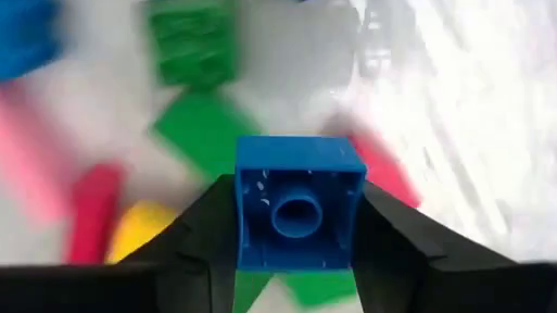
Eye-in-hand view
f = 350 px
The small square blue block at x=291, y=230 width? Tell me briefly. It's about 2.9 cm across.
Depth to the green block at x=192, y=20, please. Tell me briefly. Approximately 12.7 cm.
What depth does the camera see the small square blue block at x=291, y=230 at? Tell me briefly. Roughly 8.7 cm.
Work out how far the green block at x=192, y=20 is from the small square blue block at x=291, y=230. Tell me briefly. About 8.2 cm apart.
